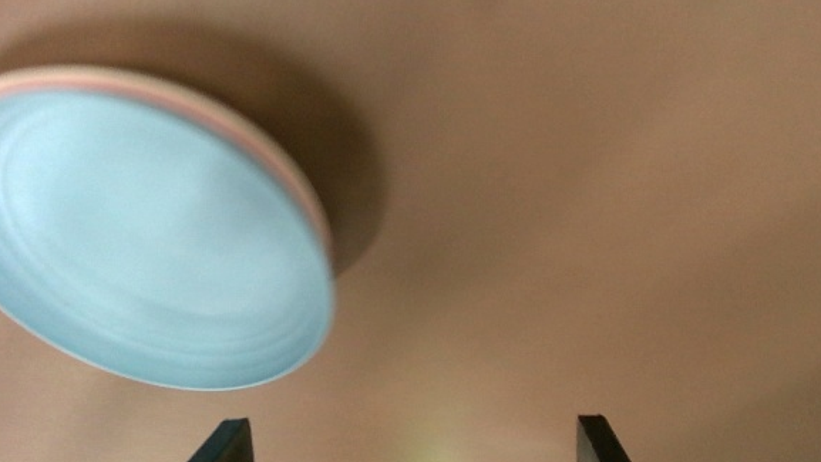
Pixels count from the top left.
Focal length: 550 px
**Question:** What left/right and up/down correction puts the blue plate at <154, 250> dead ahead of the jaws (cm)?
**Answer:** Left: 14.8 cm, up: 3.0 cm.

**Question:** What's the approach distance from the fingertips to the blue plate at <154, 250> (cm)?
**Answer:** 13.5 cm.

